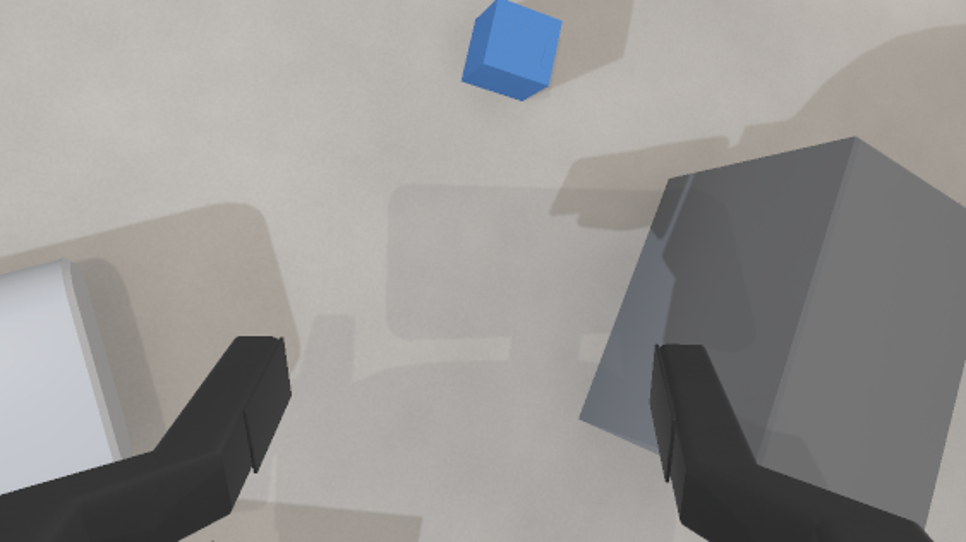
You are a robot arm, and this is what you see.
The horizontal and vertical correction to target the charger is 3.3 inches to the left and 0.4 inches down.
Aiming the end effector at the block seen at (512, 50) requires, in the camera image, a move up.
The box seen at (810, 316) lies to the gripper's right.
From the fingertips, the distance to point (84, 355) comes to 2.9 inches.
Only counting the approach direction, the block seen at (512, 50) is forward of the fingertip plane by 3.1 inches.
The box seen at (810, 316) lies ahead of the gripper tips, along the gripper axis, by 0.8 inches.
